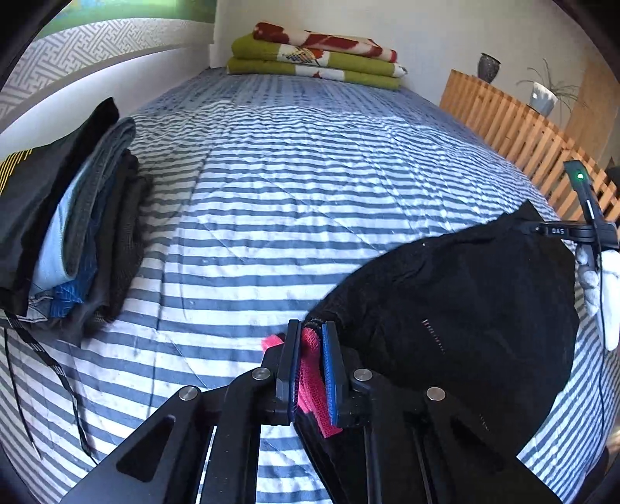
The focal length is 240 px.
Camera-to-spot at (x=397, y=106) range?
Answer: approximately 29.4 inches
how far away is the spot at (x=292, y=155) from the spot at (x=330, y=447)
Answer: approximately 14.5 inches
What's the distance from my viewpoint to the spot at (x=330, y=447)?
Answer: approximately 4.7 inches
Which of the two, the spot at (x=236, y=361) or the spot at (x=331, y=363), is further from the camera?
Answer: the spot at (x=236, y=361)
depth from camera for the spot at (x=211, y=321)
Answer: approximately 7.0 inches
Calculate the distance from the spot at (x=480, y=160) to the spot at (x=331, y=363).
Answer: approximately 28.6 inches
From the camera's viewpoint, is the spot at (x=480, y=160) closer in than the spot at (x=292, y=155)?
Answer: no
